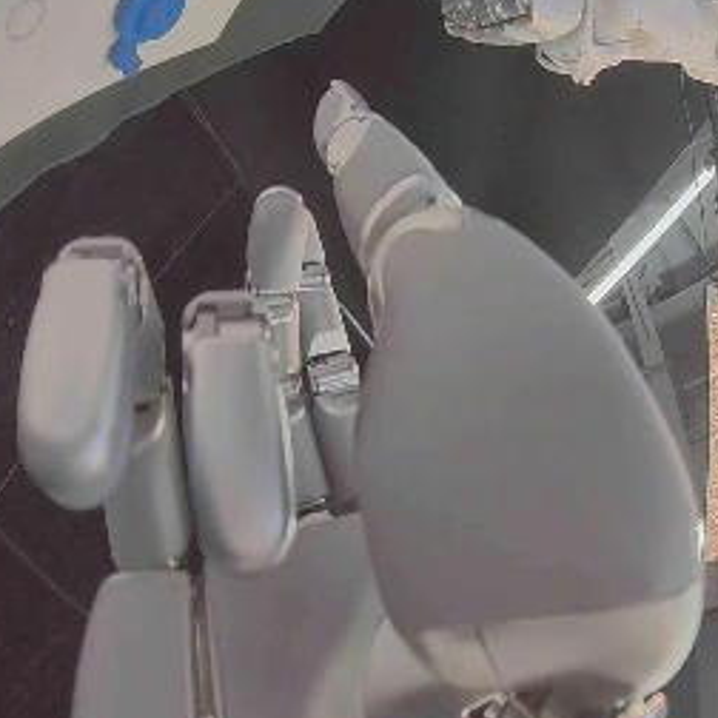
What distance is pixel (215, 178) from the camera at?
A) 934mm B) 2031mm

A

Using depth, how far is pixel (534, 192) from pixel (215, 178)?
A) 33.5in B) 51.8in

A

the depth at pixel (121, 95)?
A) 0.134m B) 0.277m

B

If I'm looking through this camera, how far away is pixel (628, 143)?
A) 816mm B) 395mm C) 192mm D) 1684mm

A

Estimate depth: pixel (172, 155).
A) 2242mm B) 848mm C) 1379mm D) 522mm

B

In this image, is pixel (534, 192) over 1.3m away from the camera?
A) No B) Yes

A

